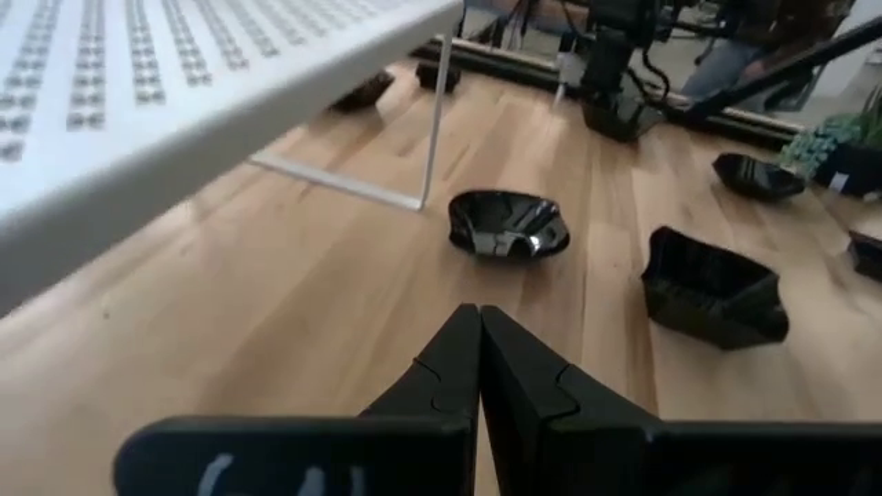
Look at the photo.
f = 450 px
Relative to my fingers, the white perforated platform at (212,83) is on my left.
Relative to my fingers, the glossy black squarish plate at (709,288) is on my right.
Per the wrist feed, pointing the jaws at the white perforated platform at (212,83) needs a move up.
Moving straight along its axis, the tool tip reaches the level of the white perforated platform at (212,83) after 29 millimetres.
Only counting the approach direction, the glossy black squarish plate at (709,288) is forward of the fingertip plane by 201 millimetres.
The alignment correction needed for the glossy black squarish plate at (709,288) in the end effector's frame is 184 millimetres to the right and 81 millimetres down.
